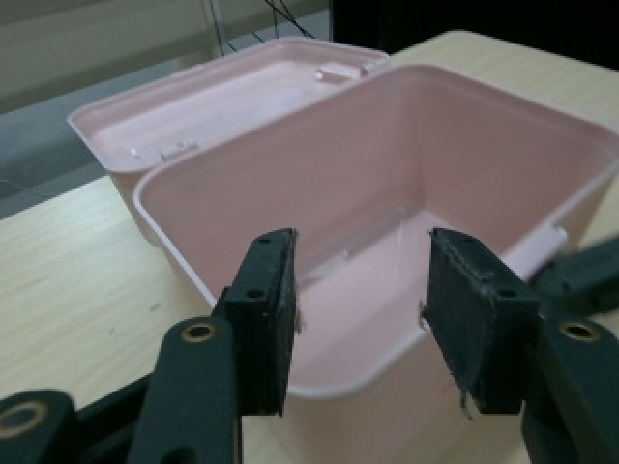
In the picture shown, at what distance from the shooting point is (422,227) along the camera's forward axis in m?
0.35

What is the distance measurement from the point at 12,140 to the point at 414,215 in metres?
2.10

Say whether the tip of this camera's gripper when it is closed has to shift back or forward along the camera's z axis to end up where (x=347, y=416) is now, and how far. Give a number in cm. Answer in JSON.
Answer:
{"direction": "forward", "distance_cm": 2.6}

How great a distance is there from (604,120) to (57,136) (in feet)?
6.66

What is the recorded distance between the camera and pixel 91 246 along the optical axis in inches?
14.78

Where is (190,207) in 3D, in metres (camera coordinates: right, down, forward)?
(-0.068, -0.014, 0.245)

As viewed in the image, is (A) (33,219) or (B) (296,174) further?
(A) (33,219)

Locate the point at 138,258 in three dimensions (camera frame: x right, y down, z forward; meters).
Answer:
(-0.143, 0.022, 0.359)

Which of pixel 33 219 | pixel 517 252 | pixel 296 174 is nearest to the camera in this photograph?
pixel 517 252

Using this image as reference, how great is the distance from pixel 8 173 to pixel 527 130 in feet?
6.39

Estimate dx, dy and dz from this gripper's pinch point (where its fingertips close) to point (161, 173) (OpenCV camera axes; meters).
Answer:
(-0.092, -0.038, 0.110)

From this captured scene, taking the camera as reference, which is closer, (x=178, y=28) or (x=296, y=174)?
(x=296, y=174)

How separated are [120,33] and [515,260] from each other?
1538 millimetres

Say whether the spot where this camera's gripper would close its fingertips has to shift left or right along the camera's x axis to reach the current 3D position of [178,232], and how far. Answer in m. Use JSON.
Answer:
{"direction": "left", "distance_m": 0.090}

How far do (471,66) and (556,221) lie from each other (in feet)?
1.53

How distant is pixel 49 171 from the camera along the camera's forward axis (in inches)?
65.36

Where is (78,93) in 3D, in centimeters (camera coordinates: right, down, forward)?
(-116.2, -69.8, 215.8)

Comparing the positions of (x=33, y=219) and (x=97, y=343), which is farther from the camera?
(x=33, y=219)

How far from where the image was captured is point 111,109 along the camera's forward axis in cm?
37.0

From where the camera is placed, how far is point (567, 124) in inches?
8.89

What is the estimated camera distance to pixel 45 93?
135.0 centimetres

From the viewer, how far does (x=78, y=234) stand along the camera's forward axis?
15.31 inches

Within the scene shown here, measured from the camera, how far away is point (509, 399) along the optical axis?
73 mm

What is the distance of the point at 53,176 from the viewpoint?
1.63 meters

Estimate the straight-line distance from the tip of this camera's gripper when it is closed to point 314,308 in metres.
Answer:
0.20

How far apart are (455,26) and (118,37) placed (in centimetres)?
106.3

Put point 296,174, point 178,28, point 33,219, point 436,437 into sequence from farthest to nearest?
point 178,28 > point 33,219 > point 296,174 > point 436,437
